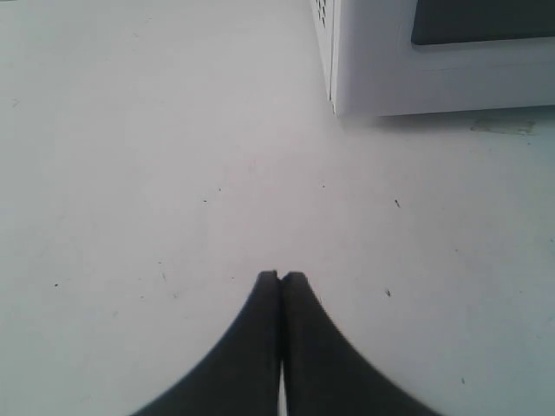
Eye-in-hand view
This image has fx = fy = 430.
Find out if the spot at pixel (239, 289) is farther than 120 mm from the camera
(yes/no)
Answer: yes
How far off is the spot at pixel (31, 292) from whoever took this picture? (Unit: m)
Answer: It's 0.255 m away.
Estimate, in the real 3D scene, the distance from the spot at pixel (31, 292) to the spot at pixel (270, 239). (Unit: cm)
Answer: Straight line: 14.5 cm.
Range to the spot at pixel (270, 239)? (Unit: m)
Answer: 0.278 m.
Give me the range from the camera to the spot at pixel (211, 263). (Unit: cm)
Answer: Approximately 26.6 cm.
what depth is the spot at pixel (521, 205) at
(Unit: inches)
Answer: About 11.3 in.
